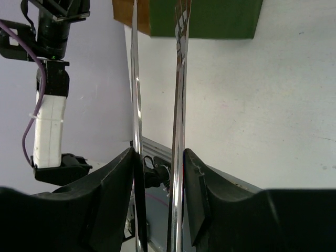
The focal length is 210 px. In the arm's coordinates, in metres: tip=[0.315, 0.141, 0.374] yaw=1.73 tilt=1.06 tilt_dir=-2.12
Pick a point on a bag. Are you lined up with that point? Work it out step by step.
Bag: pixel (204, 19)
Where the gripper would land if it went straight down: (331, 106)
Error right in the picture: about -0.155 m
Error up in the picture: about 0.139 m
Picture right, in the arm's axes = (cos(yaw), sin(yaw)) = (cos(1.73), sin(1.73)) = (-0.159, 0.987)
Picture up, in the arm's axes = (-sin(yaw), cos(yaw)) = (-0.987, -0.159)
Move = error right * picture right + error up * picture up = -0.155 * (-0.159, 0.987) + 0.139 * (-0.987, -0.159) = (-0.113, -0.175) m
New position = tip + move = (0.315, 0.141) + (-0.113, -0.175) = (0.202, -0.034) m
Distance to move = sqrt((-0.113)^2 + (-0.175)^2) = 0.208 m
Lined up (within 0.02 m)? 0.208 >= 0.02, so no
